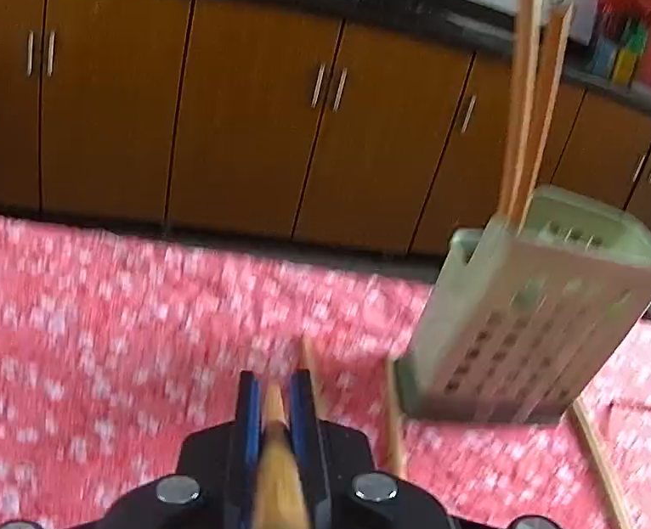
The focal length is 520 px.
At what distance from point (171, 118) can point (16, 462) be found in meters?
1.200

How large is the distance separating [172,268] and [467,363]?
21.8cm

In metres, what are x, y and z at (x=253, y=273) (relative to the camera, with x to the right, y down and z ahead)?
(-0.055, 0.007, 0.396)

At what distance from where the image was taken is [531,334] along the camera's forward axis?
281 millimetres

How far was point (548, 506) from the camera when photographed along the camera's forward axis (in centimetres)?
27.6

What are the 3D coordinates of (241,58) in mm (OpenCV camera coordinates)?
(-202, -516, 1223)

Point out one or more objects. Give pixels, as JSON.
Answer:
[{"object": "chopstick", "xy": [279, 492]}]

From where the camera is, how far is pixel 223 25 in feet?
3.838

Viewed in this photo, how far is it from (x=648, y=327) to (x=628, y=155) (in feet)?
4.363

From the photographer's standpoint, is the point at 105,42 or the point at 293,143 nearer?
the point at 105,42

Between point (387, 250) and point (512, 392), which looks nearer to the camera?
point (512, 392)

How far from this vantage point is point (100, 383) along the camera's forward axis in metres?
0.272

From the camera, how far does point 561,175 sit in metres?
1.566

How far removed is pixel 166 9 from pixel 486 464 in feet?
3.958

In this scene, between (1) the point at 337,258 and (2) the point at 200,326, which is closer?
(2) the point at 200,326

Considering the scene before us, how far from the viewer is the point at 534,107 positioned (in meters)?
0.187

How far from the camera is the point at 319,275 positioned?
41.6 cm

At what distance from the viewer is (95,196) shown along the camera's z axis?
1372 millimetres
